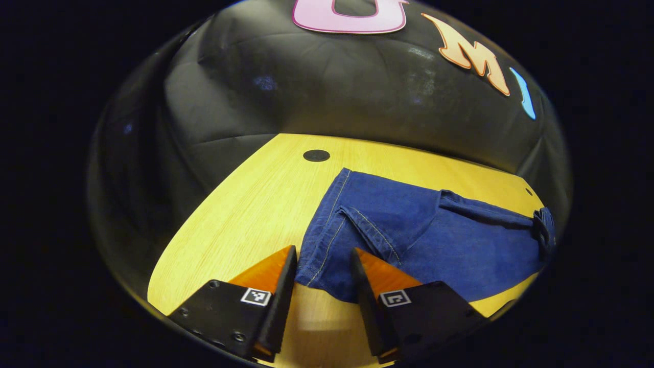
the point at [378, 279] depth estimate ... 0.047 m
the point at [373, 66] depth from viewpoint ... 0.096 m
